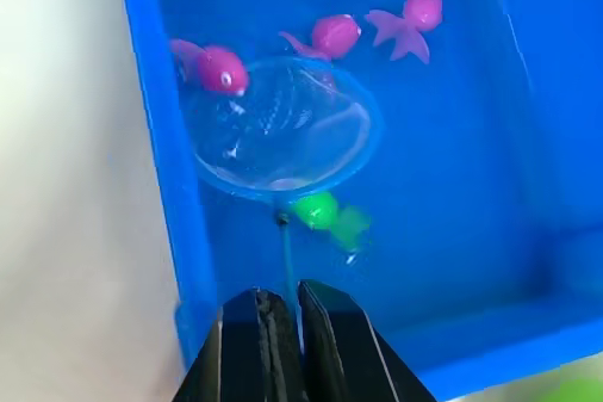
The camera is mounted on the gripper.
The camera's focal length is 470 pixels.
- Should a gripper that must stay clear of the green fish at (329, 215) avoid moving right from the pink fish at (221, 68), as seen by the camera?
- Yes
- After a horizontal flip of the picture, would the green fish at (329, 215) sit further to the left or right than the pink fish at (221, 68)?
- Left
